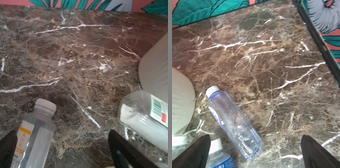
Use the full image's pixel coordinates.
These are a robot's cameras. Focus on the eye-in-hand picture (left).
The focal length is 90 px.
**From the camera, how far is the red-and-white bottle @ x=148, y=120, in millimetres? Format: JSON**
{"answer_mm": 167}

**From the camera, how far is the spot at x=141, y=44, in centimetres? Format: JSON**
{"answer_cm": 34.2}

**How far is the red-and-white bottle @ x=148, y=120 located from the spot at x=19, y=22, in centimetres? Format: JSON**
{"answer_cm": 40.2}

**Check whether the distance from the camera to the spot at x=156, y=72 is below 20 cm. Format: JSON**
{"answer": false}

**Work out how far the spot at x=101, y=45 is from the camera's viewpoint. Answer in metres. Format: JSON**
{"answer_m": 0.305}

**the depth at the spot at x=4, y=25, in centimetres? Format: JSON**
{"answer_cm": 24.8}

